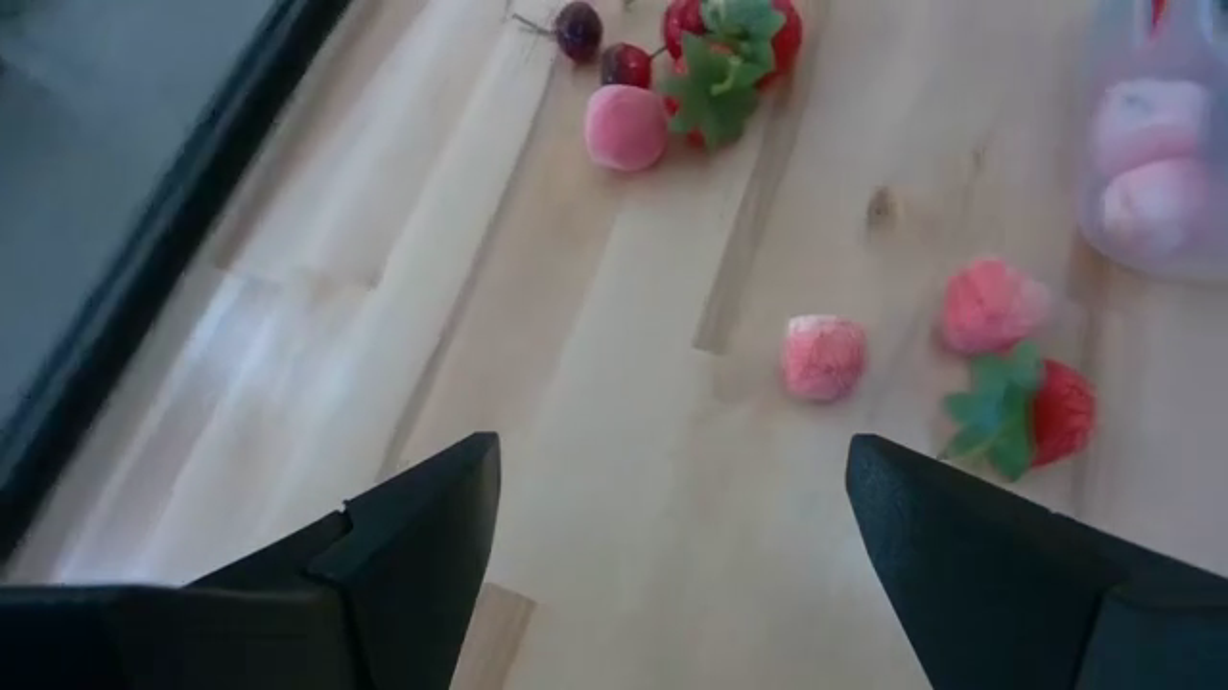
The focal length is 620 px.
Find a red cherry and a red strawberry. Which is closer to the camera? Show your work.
Red cherry: at (624, 58), depth: about 24.3 cm
Red strawberry: at (1063, 403), depth: about 16.4 cm
Compare the depths: 16.4 < 24.3
Answer: red strawberry
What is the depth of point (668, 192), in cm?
23.9
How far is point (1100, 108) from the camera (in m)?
0.198
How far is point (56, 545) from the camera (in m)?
0.238
